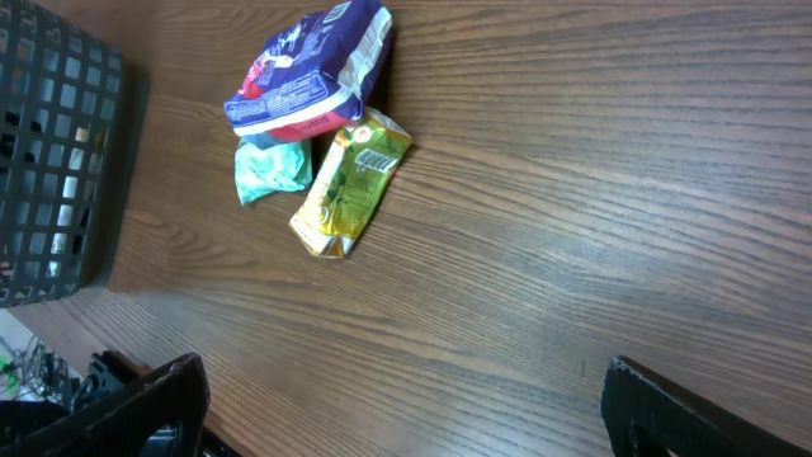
Prompt: What is the maximum extent of the yellow-green packet?
A: 5.3 in
B: 7.9 in
C: 11.7 in
Response: A

Prompt: Now find how far the grey basket seen at (60,67) is from the yellow-green packet seen at (371,145).
A: 17.2 in
B: 10.9 in
C: 27.1 in
Response: A

